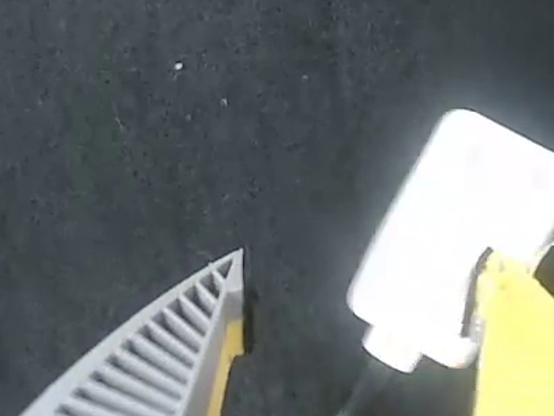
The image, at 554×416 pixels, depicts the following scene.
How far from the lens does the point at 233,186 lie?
14.4 centimetres

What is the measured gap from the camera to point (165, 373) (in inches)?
3.87

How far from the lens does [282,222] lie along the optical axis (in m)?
0.14

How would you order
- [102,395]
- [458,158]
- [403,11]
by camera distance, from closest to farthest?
1. [102,395]
2. [458,158]
3. [403,11]

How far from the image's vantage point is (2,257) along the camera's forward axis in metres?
0.16

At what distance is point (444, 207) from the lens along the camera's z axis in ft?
0.37

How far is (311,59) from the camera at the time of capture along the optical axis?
5.46 inches

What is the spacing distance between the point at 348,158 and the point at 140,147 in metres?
0.05

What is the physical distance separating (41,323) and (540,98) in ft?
0.41

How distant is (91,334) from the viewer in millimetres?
154

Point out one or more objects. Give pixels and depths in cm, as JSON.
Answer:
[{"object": "white two-prong plug", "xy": [463, 224], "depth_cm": 11.3}]

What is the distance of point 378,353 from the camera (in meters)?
0.12

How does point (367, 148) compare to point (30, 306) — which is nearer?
point (367, 148)

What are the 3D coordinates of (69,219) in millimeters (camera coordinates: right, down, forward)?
(-49, 3, 155)

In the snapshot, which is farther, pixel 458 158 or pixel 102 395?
pixel 458 158

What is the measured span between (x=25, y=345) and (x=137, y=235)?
0.04 m

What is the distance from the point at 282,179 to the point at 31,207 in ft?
0.21

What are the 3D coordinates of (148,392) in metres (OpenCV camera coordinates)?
(-0.018, 0.026, 0.093)
